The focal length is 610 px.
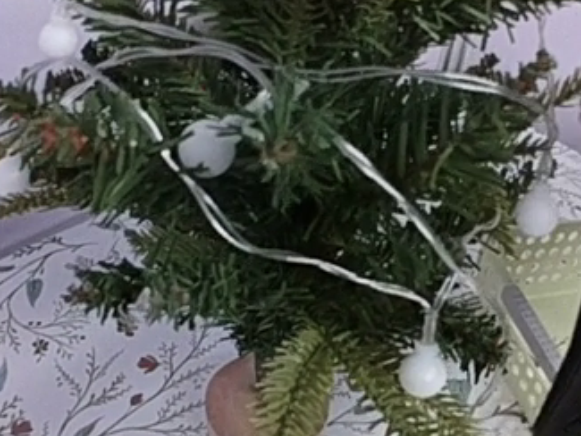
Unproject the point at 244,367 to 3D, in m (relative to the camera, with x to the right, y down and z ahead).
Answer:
(-0.030, 0.094, 0.379)

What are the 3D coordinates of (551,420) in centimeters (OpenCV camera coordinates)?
(8.6, 6.8, 18.1)

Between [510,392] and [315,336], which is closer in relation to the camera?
[315,336]

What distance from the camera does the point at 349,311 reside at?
0.201m

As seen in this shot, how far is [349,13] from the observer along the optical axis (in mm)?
192

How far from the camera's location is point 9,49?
0.450 meters

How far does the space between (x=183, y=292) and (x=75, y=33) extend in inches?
3.85

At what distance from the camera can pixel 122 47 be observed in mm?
206

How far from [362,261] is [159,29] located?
0.104 meters

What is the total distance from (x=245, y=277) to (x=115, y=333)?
11.85 inches

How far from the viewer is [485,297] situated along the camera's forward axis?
453 millimetres

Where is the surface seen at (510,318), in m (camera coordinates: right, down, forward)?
(0.158, 0.073, 0.416)

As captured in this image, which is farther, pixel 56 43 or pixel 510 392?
pixel 510 392

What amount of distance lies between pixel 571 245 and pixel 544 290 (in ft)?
0.159

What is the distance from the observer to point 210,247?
181 mm

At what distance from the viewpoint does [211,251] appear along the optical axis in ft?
0.592

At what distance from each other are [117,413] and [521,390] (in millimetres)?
290

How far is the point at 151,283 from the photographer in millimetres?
180

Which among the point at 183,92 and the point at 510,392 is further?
the point at 510,392

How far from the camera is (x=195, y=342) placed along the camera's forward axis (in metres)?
0.455
